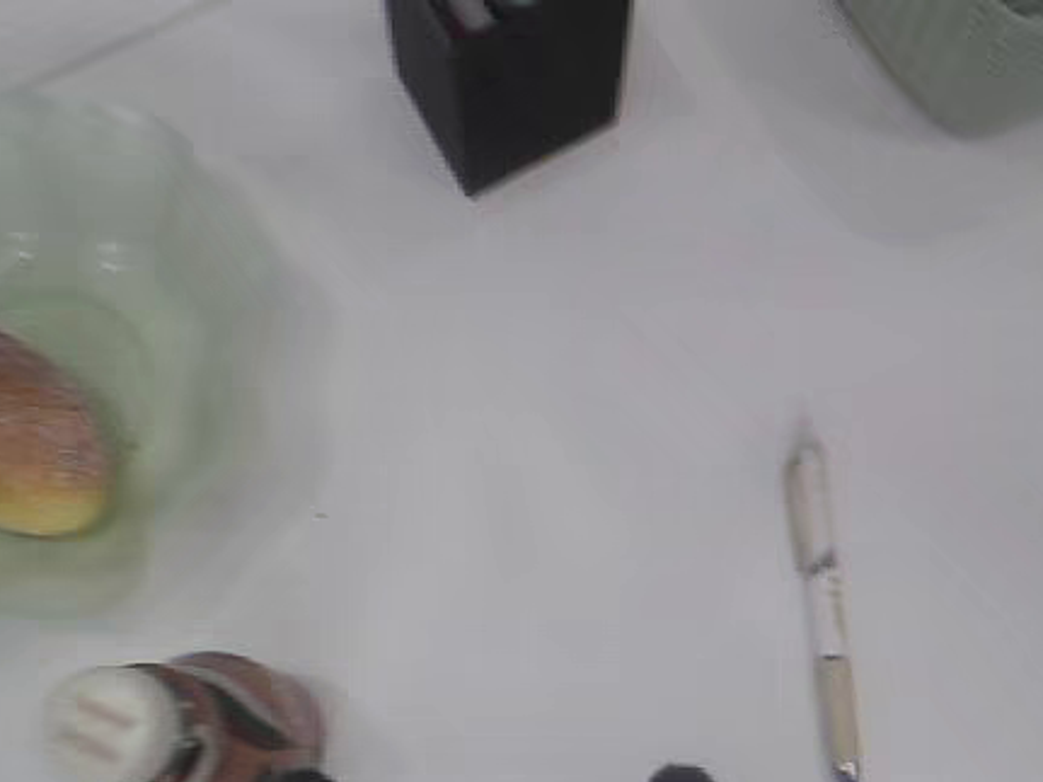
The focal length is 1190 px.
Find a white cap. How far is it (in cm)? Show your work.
Pixel: (112, 720)
Opposite edges: (44, 731), (180, 731)
Size in the image = 180 - 44 = 136 px
Physical size ≈ 3.3 cm
Distance = focal length × physical size / size in the image = 1190 × 3.3 / 136 = 28.9 cm
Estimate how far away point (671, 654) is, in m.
0.456
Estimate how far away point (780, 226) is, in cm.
49.1
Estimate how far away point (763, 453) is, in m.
0.471
